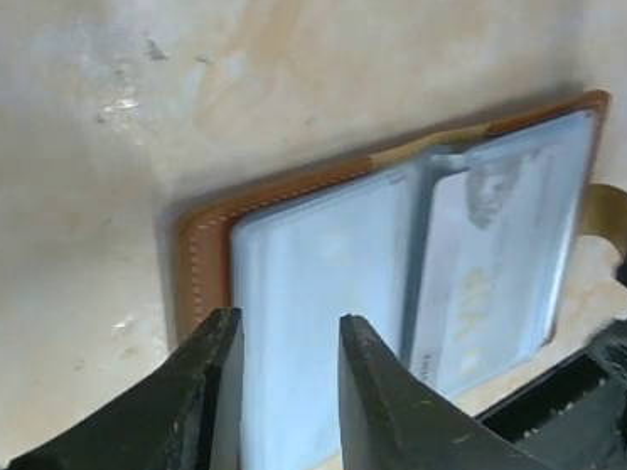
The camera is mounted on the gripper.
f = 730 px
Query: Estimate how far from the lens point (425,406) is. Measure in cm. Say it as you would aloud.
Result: Nine centimetres
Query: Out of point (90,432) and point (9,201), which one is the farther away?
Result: Point (9,201)
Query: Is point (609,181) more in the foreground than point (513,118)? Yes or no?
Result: No
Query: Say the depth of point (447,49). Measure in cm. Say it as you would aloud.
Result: Twenty centimetres
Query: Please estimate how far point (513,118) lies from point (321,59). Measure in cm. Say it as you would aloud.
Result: Eight centimetres
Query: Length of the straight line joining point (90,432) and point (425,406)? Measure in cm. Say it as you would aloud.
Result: Four centimetres
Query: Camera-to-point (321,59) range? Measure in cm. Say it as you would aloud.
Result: Eighteen centimetres
